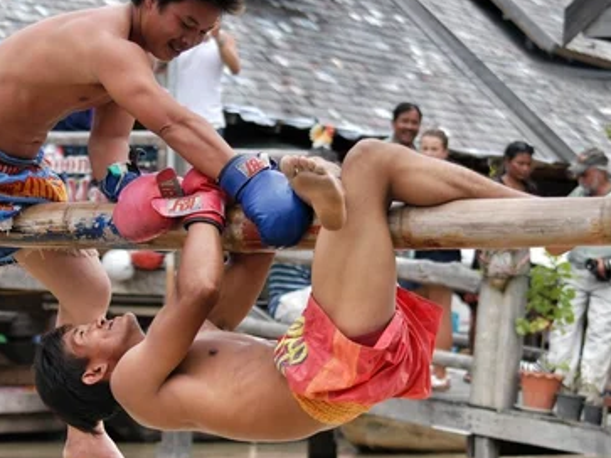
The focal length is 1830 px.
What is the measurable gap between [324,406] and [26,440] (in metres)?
9.44

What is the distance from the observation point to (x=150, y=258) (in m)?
11.9

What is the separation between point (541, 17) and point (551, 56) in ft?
1.59

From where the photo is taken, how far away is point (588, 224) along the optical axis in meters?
5.27

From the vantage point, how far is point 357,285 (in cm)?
554

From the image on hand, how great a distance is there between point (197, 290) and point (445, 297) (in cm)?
611

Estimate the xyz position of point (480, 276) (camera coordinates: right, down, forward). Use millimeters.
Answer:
(1034, 283, 10781)

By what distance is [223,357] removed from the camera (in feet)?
18.9

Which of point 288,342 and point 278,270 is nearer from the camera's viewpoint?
point 288,342

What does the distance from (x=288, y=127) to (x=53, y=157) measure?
4.19 m

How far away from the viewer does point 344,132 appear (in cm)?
1586

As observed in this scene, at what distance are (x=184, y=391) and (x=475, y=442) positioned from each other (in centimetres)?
550

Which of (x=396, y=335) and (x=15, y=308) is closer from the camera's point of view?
(x=396, y=335)

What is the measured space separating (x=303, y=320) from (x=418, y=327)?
0.42 m

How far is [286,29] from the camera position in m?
17.5

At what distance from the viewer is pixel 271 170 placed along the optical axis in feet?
18.6

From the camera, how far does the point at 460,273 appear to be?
10838mm

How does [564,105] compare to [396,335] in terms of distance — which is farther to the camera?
[564,105]

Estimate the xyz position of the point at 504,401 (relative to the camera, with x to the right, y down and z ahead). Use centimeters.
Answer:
(118, 103, 1085)

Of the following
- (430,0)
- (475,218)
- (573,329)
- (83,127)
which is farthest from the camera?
(430,0)

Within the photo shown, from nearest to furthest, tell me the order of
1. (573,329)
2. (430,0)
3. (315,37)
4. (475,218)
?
1. (475,218)
2. (573,329)
3. (315,37)
4. (430,0)

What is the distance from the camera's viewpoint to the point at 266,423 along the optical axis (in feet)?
18.8

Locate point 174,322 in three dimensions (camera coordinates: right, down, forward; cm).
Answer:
(-39, 28, 550)
